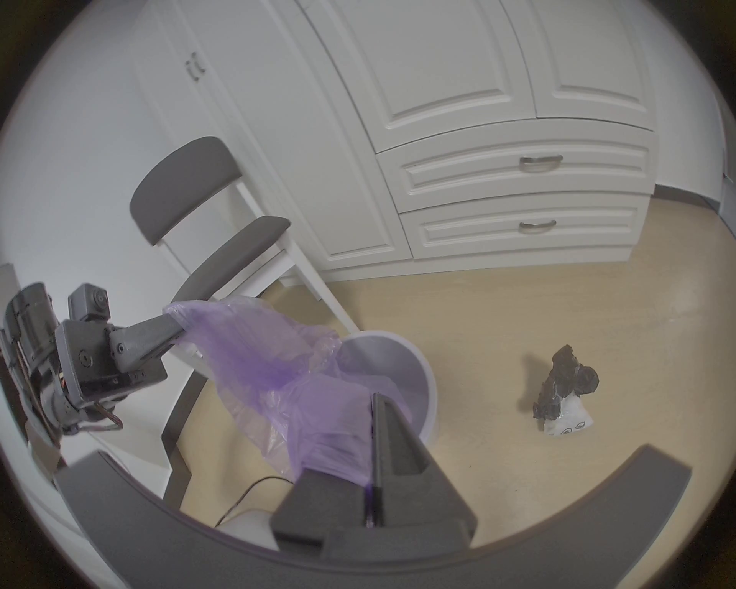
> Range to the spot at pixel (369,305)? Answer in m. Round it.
0.73
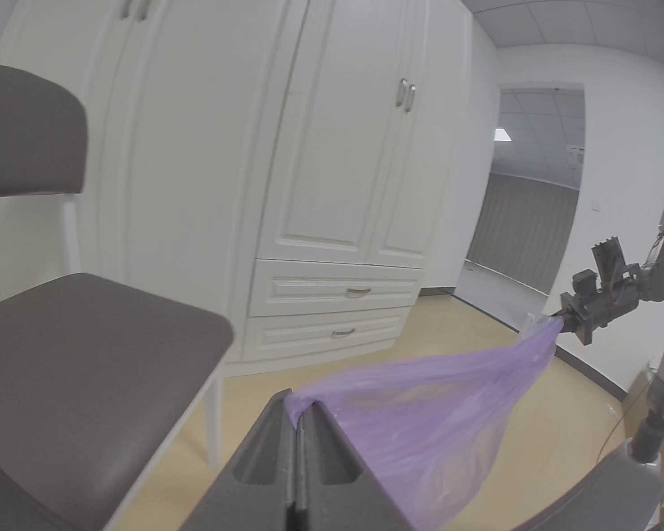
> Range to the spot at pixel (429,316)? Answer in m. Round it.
1.76
